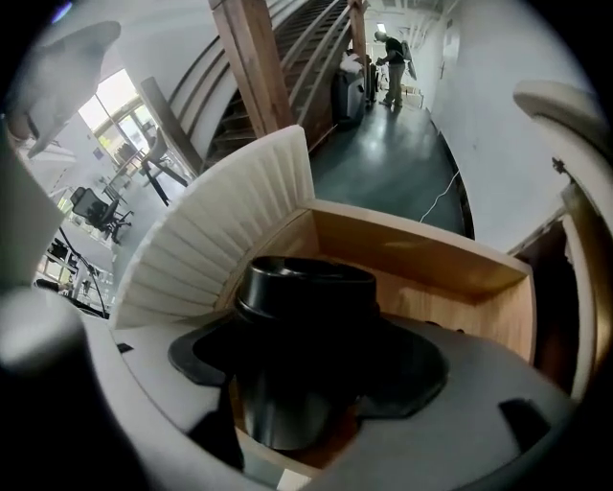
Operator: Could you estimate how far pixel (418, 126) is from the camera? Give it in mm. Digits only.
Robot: 1560
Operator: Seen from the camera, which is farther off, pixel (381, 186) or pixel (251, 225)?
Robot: pixel (381, 186)
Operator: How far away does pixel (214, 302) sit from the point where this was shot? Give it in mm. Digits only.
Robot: 107
